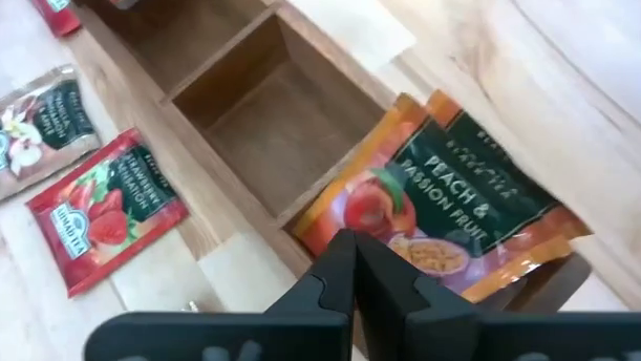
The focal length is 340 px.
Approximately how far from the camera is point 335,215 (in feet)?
0.42

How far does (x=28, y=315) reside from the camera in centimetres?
18.1

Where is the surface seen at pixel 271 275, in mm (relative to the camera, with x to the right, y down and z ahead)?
(-25, 49, 175)

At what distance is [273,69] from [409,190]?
0.12 metres

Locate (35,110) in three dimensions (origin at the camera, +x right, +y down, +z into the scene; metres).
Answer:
(-0.178, -0.043, 0.210)

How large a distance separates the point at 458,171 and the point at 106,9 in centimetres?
19.4

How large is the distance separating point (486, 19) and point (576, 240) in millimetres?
131

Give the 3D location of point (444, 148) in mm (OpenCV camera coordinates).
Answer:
(41, -11, 113)

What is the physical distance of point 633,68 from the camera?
18.2 centimetres

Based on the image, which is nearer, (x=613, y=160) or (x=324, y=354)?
(x=324, y=354)

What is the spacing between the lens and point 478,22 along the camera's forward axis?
0.20m

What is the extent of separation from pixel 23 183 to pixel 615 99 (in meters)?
0.34

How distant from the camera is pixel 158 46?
21.0 cm

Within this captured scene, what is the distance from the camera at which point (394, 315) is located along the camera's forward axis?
0.210ft

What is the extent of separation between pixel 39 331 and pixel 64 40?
181 millimetres

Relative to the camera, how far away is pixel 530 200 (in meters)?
0.11

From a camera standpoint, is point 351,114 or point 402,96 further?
point 351,114

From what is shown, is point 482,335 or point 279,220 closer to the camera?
point 482,335

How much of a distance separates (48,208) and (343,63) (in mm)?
184

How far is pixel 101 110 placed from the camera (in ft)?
0.69

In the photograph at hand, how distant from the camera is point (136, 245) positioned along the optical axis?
0.18 m

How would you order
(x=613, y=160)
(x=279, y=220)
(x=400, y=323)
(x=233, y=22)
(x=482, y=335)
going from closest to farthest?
(x=482, y=335) → (x=400, y=323) → (x=279, y=220) → (x=613, y=160) → (x=233, y=22)

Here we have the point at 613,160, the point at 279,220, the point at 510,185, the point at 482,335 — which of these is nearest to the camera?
the point at 482,335
